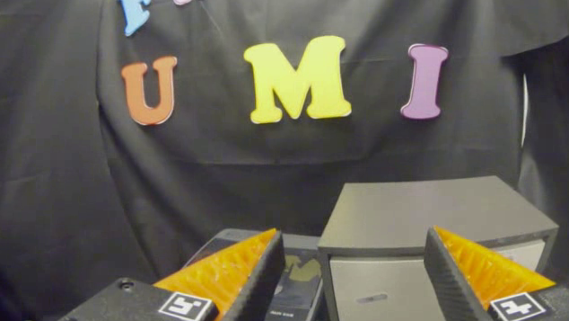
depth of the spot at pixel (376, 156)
0.485 m.
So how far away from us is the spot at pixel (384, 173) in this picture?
0.489 m.
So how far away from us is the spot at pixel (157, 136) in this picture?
0.581 m.
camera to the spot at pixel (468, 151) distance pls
0.426 m.
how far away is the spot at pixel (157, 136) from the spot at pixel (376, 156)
0.450 m.
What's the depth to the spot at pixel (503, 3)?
0.310 m.
